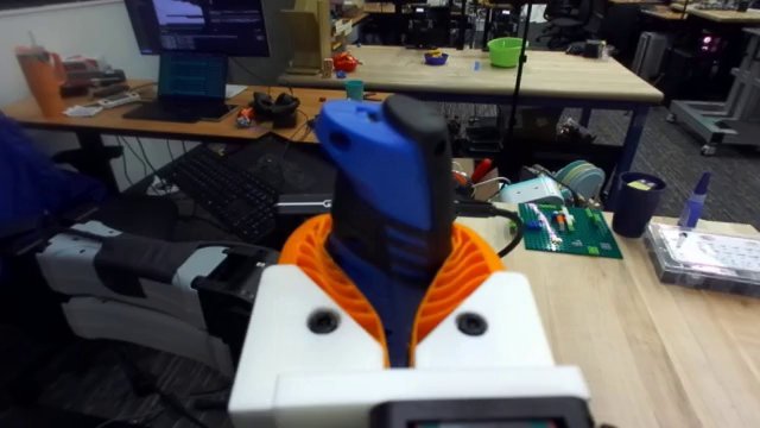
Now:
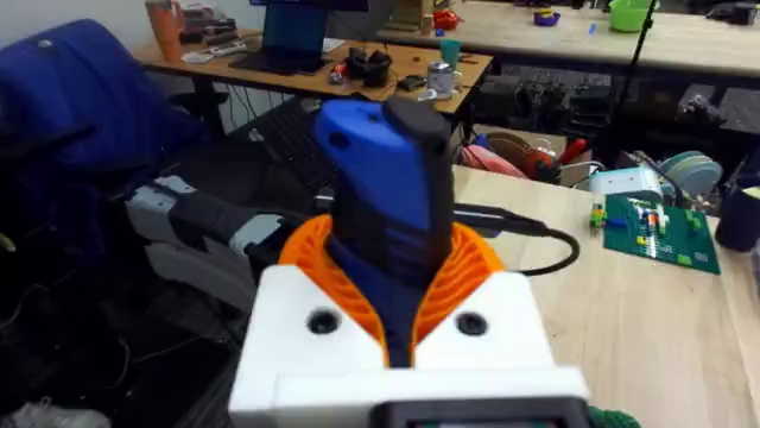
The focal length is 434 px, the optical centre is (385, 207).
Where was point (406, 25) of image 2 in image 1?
[307, 69]
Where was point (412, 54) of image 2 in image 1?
[318, 94]
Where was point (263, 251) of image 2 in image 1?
[213, 282]
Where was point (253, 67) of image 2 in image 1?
[150, 116]
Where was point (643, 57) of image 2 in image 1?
[523, 87]
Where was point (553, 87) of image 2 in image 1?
[450, 120]
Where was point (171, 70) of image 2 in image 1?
[52, 126]
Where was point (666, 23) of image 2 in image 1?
[535, 59]
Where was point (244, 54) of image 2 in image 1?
[138, 104]
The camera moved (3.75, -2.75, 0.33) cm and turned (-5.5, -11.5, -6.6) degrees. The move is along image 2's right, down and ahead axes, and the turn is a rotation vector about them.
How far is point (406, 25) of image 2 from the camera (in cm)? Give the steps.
In image 1: (307, 69)
Lens distortion: small
With the camera's turn undone = (307, 69) rotated by (5.5, 11.5, 6.6) degrees = (413, 20)
Shift in x = 413 - 406 = 7 px, too small to triangulate
Estimated depth ≈ 242.8 cm
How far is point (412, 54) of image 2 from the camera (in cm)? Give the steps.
In image 1: (318, 94)
Lens distortion: small
With the camera's turn undone = (318, 94) rotated by (5.5, 11.5, 6.6) degrees = (421, 47)
Shift in x = 421 - 412 = 9 px, too small to triangulate
Estimated depth ≈ 197.3 cm
